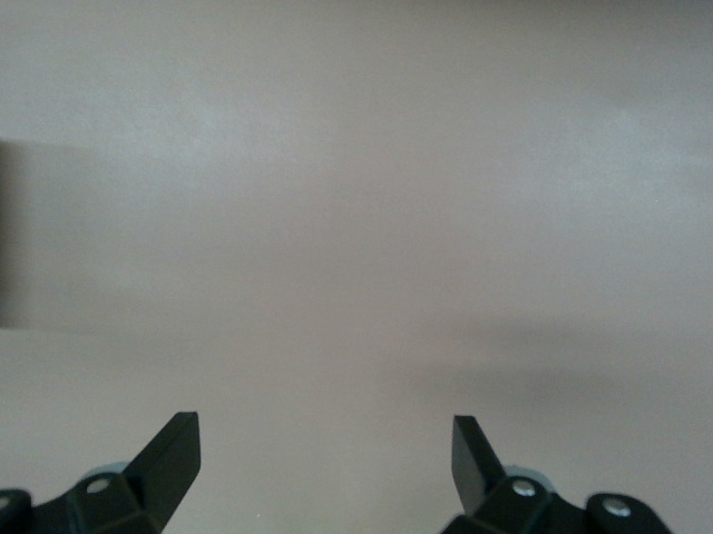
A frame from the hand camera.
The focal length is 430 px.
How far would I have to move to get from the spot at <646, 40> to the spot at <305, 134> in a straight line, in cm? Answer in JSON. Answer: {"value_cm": 44.1}
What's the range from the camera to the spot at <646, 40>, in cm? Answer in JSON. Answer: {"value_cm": 53.1}
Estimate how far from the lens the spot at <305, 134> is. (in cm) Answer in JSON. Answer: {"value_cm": 55.1}
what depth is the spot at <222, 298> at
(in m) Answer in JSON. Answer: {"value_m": 0.580}
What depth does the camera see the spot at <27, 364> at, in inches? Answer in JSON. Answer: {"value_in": 23.4}
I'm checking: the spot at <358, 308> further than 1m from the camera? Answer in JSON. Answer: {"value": false}
